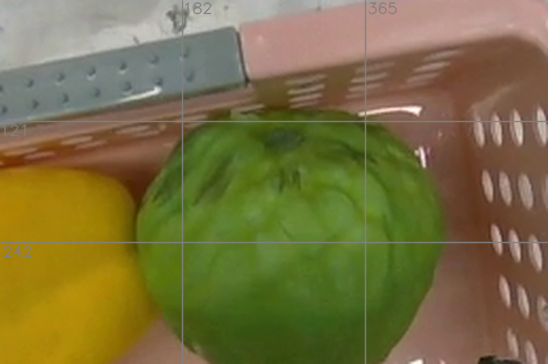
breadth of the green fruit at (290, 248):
0.069 m
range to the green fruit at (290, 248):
0.179 m
